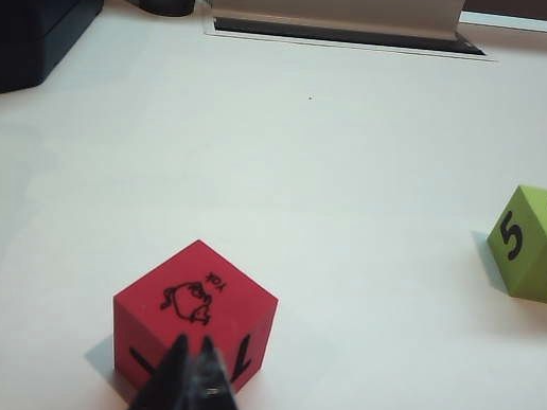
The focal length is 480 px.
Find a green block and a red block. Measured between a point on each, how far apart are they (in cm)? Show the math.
Green block: at (529, 239), depth ≈ 28.8 cm
Red block: at (194, 296), depth ≈ 20.2 cm
Gap in the image plane ≈ 19.2 cm
Depth gap = 28.8 − 20.2 = 8.6 cm
Distance = √(gap in the image plane² + depth gap²) = √(19.2² + 8.6²) = 21.0 cm
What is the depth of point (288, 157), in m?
0.394
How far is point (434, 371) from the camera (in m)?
0.247
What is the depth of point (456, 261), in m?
0.318
